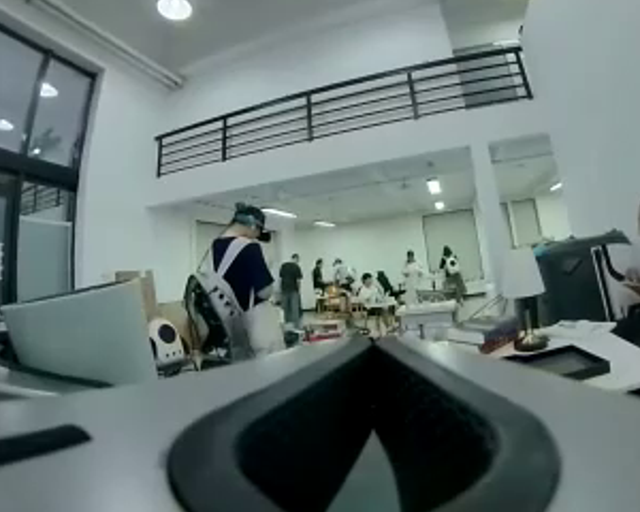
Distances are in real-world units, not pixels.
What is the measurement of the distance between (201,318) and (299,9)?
192.27 inches

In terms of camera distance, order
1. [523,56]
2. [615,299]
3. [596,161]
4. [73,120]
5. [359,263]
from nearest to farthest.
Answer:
[615,299], [596,161], [523,56], [73,120], [359,263]

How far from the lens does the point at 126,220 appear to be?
16.747 ft

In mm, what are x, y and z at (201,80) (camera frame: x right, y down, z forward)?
(-2290, -3143, 5304)

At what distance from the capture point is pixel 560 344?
1.00 meters

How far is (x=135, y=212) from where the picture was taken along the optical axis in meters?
5.25

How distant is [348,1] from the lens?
12.819 ft

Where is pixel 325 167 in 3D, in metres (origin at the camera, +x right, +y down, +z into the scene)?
(0.056, -1.153, 4.121)

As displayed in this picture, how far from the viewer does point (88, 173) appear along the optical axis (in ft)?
14.65

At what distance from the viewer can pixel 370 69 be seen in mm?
4011

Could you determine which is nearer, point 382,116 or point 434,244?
point 382,116

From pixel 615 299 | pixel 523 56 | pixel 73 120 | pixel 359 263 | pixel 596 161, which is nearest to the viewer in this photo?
pixel 615 299

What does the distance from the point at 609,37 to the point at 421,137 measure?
238.8cm

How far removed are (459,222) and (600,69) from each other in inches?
220.10

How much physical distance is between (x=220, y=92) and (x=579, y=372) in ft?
19.38

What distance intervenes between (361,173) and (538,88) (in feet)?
8.41

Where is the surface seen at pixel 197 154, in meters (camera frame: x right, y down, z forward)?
(-2.111, -1.642, 5.186)

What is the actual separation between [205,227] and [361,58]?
4583 mm

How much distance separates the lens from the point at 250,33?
4.59 meters

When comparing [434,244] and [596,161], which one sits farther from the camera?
[434,244]

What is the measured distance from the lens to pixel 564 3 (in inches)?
66.89

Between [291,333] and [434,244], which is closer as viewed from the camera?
[291,333]

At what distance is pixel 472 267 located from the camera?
6.89 metres
